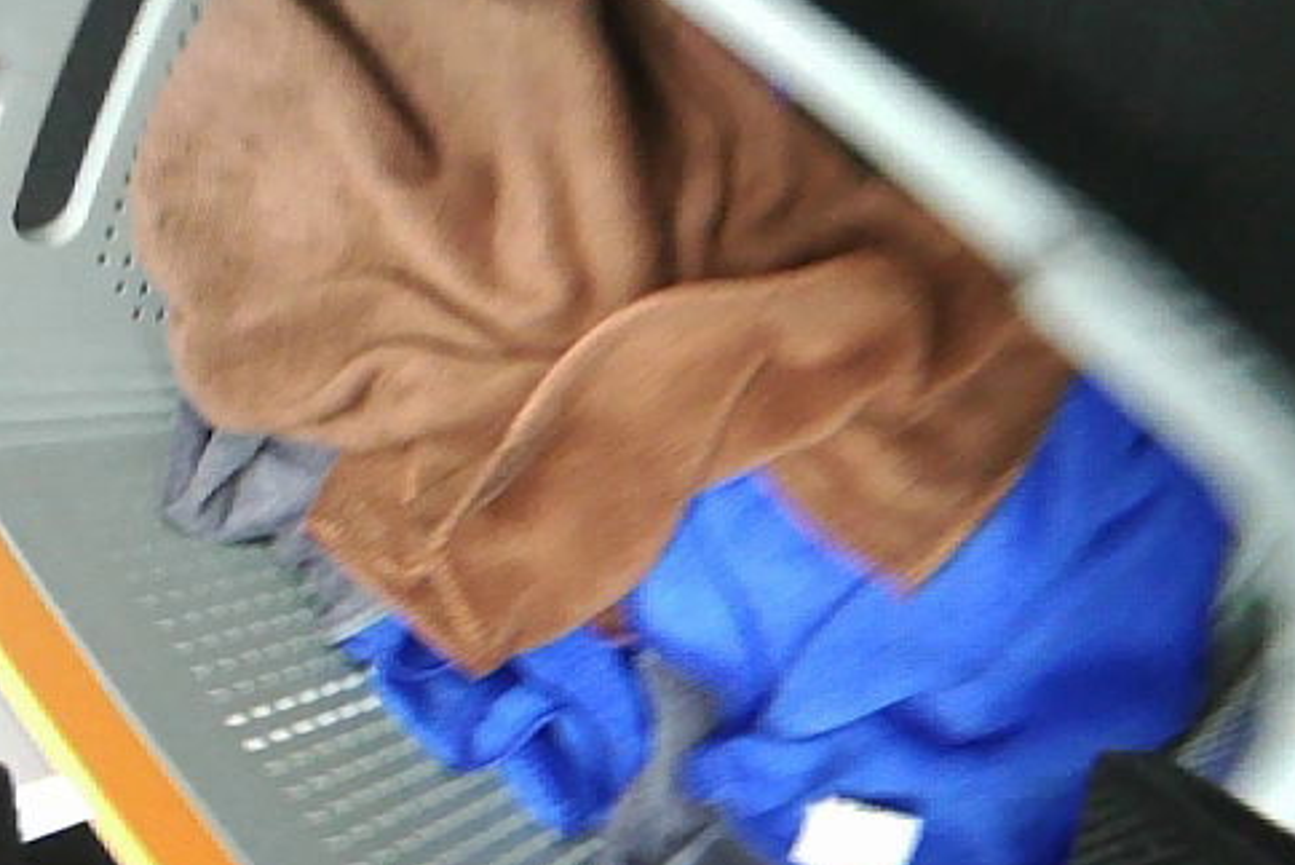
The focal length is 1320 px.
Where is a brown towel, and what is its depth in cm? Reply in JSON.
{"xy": [485, 234], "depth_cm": 36.9}
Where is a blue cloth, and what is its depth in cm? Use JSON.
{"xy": [956, 702], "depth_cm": 32.3}
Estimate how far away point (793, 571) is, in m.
0.348
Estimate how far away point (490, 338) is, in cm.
37.6
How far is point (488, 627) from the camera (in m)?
0.397
